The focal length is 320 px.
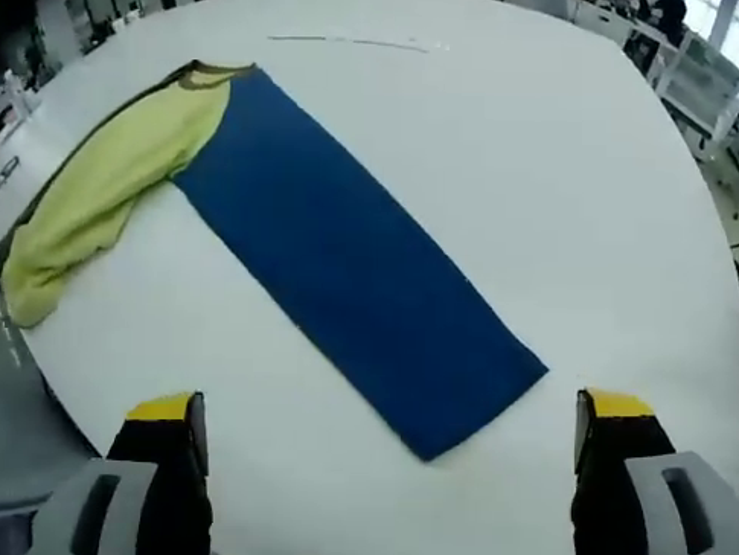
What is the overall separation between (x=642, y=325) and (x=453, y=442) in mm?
158

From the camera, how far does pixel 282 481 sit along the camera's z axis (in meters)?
0.14

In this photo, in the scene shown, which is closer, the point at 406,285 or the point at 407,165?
the point at 406,285

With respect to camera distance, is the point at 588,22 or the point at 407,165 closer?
the point at 407,165

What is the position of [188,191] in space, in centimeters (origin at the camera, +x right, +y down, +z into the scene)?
(-15.7, -7.0, 23.8)

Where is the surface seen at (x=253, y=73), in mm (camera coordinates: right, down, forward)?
(-156, -259, 338)

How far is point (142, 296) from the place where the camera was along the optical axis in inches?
7.59

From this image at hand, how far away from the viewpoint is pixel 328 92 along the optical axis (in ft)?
1.01

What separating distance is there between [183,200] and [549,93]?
0.43 metres

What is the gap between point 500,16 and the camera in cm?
51.3

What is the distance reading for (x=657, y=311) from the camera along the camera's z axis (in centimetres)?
16.9

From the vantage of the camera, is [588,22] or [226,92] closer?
[226,92]

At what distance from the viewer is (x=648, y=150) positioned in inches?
10.49

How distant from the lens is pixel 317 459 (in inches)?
5.70

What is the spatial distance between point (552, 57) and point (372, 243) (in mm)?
505

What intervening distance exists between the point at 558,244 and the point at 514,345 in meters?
0.09

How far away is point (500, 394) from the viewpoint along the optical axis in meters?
0.16

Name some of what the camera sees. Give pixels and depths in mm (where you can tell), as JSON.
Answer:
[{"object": "long blue template", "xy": [349, 263], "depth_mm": 199}, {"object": "garment", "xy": [105, 186]}, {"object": "white desk", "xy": [518, 118], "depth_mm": 281}]
